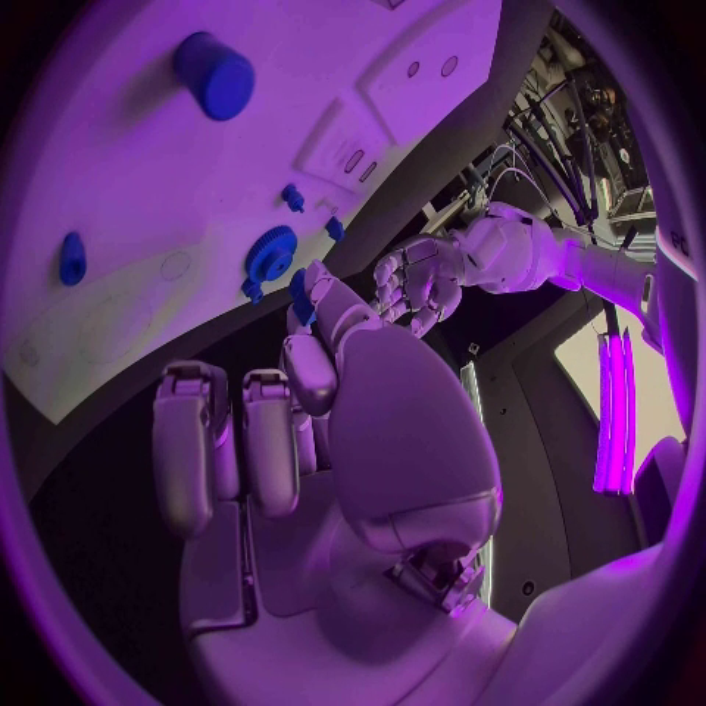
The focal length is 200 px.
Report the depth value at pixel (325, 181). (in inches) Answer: about 6.5 inches
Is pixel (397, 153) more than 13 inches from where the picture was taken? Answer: no
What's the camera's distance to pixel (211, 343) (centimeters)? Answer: about 26.5 centimeters
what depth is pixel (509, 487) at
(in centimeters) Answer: about 115.0 centimeters
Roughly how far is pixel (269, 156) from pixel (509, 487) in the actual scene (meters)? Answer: about 1.996 meters
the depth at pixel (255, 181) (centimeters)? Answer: about 10.9 centimeters
